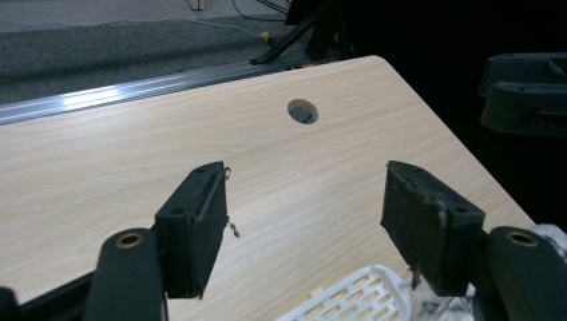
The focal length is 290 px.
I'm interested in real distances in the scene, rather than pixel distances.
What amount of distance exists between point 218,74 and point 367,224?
1100 millimetres

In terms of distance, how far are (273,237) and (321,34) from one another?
50.88 inches

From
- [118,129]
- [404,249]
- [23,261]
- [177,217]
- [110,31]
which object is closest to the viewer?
[177,217]

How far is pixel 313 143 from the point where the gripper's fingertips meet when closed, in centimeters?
29.9

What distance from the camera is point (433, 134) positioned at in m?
0.490

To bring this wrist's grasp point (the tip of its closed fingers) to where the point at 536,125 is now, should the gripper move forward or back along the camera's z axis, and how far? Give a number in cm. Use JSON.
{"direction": "forward", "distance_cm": 2.5}

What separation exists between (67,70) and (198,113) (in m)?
1.058

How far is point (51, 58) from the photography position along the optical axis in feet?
3.651

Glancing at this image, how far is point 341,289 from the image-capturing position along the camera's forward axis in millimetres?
298

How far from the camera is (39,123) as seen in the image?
1.042 ft

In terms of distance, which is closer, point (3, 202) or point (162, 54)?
point (3, 202)

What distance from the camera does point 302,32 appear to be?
1.343 m

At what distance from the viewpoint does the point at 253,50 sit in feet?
4.799

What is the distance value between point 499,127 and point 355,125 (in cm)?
30.8

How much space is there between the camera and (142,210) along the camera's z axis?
29.9cm

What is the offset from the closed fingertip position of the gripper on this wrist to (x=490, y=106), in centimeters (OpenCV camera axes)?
(9.7, -3.5, 3.5)

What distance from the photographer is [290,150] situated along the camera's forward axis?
1.289 feet

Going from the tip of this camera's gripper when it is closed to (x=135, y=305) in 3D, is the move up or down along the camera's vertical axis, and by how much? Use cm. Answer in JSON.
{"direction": "down", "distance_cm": 1.7}

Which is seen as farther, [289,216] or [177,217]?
[289,216]

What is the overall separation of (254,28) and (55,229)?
1505mm

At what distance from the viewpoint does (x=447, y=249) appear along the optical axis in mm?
68

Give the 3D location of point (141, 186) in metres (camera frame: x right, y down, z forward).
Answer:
(-0.154, 0.028, 0.312)

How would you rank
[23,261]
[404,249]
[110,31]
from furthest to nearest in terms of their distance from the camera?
[110,31]
[23,261]
[404,249]

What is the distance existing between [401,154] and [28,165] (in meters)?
0.466

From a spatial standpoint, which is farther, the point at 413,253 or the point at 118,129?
the point at 118,129

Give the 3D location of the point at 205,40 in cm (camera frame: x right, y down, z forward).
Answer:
(-38.0, -58.2, 140.4)

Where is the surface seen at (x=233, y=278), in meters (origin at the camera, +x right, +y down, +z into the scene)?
(-0.050, 0.117, 0.288)
